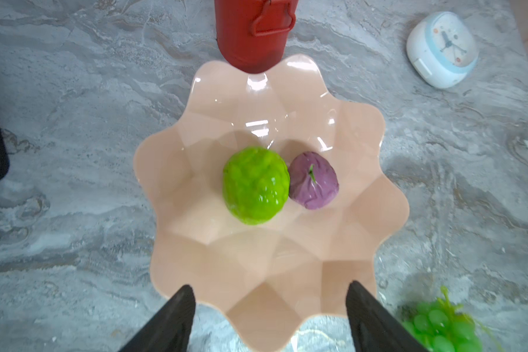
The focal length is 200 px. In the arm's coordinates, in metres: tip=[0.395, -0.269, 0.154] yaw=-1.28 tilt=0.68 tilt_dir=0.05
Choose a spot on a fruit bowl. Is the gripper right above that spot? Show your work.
Fruit bowl: pixel (274, 272)
Spot straight below the gripper: (247, 256)
Gap right in the image ≈ 0.029 m
Gap up in the image ≈ -0.016 m
Image right, in the arm's axes = (cos(yaw), sin(yaw)) = (cos(-1.28), sin(-1.28)) = (0.287, -0.958)
Image up, in the arm's axes = (-sin(yaw), cos(yaw)) = (0.958, 0.287)
Move = gap right × image right + gap up × image up = 0.029 × (0.287, -0.958) + (-0.016) × (0.958, 0.287) = (-0.007, -0.032) m
New position = tip + move = (0.395, -0.269) + (-0.007, -0.032) = (0.388, -0.301) m
Distance to move = √((-0.007)² + (-0.032)²) = 0.033 m
Lined up (within 0.02 m)? 0.033 ≥ 0.02, so no
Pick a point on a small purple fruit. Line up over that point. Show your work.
Small purple fruit: pixel (314, 182)
Spot straight below the gripper: (247, 256)
Gap right in the image ≈ 0.060 m
Gap up in the image ≈ 0.068 m
Image right, in the arm's axes = (cos(yaw), sin(yaw)) = (cos(-1.28), sin(-1.28)) = (0.287, -0.958)
Image up, in the arm's axes = (-sin(yaw), cos(yaw)) = (0.958, 0.287)
Move = gap right × image right + gap up × image up = 0.060 × (0.287, -0.958) + 0.068 × (0.958, 0.287) = (0.082, -0.038) m
New position = tip + move = (0.395, -0.269) + (0.082, -0.038) = (0.477, -0.307) m
Distance to move = √(0.082² + (-0.038)²) = 0.090 m
Lined up to begin with (within 0.02 m)? 0.090 ≥ 0.02, so no
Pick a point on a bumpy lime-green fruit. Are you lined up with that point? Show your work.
Bumpy lime-green fruit: pixel (255, 170)
Spot straight below the gripper: (247, 256)
Gap right in the image ≈ 0.001 m
Gap up in the image ≈ 0.073 m
Image right, in the arm's axes = (cos(yaw), sin(yaw)) = (cos(-1.28), sin(-1.28)) = (0.287, -0.958)
Image up, in the arm's axes = (-sin(yaw), cos(yaw)) = (0.958, 0.287)
Move = gap right × image right + gap up × image up = 0.001 × (0.287, -0.958) + 0.073 × (0.958, 0.287) = (0.070, 0.020) m
New position = tip + move = (0.395, -0.269) + (0.070, 0.020) = (0.465, -0.249) m
Distance to move = √(0.070² + 0.020²) = 0.073 m
Lined up (within 0.02 m)? 0.073 ≥ 0.02, so no
